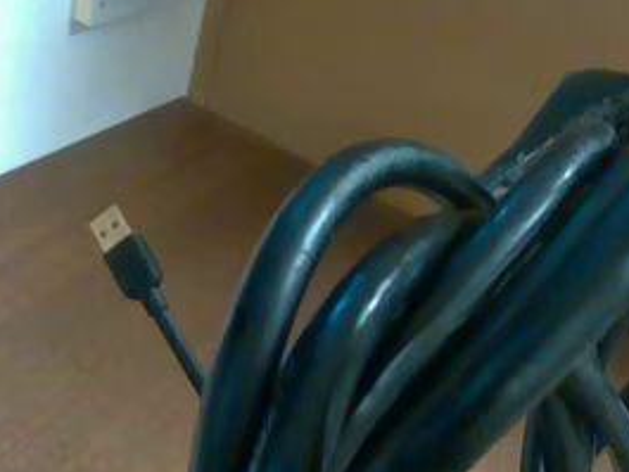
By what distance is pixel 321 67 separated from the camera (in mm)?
913

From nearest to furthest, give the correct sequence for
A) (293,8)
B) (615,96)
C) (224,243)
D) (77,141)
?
(615,96) < (224,243) < (77,141) < (293,8)

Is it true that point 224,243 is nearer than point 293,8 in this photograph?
Yes

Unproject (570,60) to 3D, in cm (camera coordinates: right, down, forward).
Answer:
(25.0, -17.1, 79.6)

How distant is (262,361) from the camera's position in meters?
0.075

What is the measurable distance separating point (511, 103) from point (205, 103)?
383 mm

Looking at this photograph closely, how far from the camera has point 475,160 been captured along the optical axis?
2.847 feet

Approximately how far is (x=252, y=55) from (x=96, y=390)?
0.517m

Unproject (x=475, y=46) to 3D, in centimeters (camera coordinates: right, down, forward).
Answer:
(16.4, -19.4, 83.0)

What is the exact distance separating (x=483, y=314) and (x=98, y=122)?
2.706 feet

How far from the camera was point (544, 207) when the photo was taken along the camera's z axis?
0.085 metres

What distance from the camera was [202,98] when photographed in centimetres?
99.9

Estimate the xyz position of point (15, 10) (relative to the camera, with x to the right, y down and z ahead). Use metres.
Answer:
(-0.258, -0.193, 0.665)

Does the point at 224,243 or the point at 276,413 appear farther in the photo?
the point at 224,243

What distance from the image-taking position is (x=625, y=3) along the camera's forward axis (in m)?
0.761

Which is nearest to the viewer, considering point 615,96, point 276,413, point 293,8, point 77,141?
point 276,413

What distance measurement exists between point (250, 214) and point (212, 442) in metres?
0.747

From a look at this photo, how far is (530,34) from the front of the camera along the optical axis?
0.805 m

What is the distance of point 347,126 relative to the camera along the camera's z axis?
92.2 cm

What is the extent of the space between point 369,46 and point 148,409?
19.71 inches

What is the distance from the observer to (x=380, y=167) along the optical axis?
3.30 inches

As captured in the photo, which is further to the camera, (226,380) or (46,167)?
(46,167)
